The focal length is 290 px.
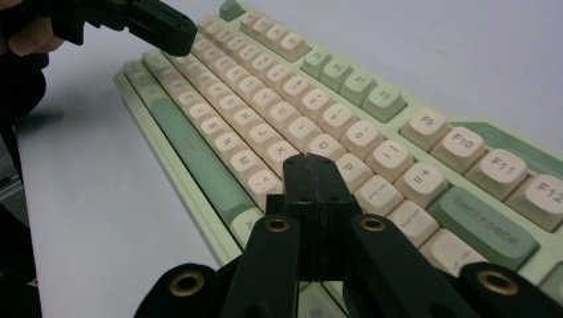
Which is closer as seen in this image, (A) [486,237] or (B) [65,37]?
(A) [486,237]

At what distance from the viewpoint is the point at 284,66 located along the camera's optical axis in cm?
19.7

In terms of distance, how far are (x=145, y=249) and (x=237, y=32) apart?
0.19 metres

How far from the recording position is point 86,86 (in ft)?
0.95

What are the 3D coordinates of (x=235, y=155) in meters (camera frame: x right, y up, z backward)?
(-0.026, 0.002, -0.163)

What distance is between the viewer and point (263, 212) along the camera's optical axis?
5.72 inches

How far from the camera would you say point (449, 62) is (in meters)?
0.23

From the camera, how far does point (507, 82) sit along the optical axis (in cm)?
20.3

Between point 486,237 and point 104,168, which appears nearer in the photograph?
point 486,237

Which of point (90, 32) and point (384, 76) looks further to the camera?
point (90, 32)

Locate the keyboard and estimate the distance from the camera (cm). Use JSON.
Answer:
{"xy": [299, 113], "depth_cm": 17.5}

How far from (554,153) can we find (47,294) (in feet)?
0.89

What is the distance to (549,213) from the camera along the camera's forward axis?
11.2 cm

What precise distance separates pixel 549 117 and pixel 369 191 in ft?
0.46

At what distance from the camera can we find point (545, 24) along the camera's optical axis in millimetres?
235

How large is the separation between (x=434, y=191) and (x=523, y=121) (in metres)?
0.11

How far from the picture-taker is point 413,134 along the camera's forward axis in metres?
0.15

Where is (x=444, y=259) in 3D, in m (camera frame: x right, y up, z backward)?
(0.064, -0.039, -0.112)
